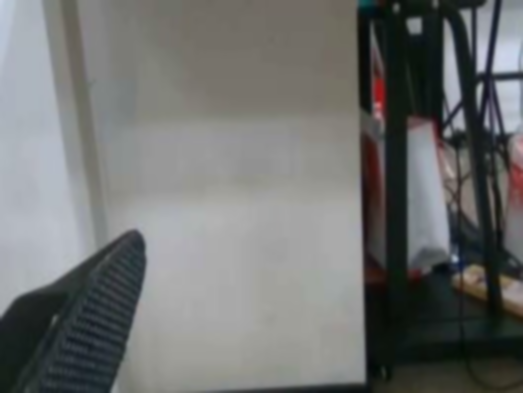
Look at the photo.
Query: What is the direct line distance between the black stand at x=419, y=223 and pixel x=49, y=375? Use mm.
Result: Approximately 1015 mm.
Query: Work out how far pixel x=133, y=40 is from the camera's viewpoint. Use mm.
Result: Approximately 788 mm.
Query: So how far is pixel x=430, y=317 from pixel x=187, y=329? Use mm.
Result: Approximately 494 mm.
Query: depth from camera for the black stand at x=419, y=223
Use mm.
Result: Approximately 1023 mm.
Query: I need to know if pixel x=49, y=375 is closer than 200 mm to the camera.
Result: Yes.
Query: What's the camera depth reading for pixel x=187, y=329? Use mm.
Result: Approximately 886 mm.
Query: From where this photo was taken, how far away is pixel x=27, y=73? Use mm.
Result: Approximately 826 mm.
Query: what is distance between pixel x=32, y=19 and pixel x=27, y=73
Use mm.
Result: Approximately 68 mm.
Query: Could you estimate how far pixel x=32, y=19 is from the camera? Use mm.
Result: Approximately 806 mm.
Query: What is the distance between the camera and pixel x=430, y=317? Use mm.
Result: Approximately 983 mm.
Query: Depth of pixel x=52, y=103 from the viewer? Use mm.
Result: Approximately 831 mm.
